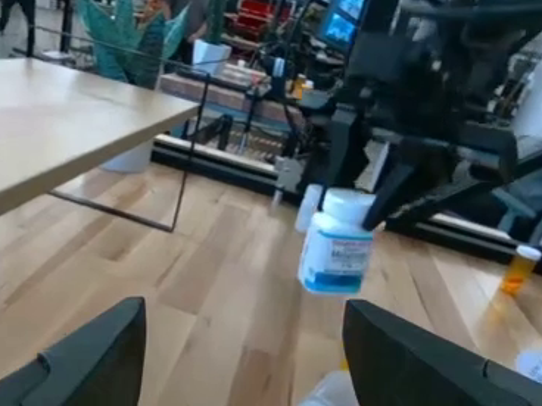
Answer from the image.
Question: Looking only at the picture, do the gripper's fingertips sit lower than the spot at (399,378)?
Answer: no

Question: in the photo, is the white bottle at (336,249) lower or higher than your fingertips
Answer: higher

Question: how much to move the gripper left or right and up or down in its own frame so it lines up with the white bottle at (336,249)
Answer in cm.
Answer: right by 8.6 centimetres, down by 7.8 centimetres

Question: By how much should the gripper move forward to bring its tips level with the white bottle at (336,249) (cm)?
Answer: around 24.9 centimetres

